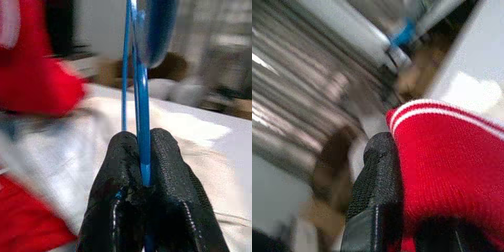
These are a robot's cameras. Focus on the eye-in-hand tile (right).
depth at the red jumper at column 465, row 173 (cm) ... 6
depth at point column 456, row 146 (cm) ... 7
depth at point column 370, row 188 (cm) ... 6
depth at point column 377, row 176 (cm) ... 6
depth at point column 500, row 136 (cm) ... 8
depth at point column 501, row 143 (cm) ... 8
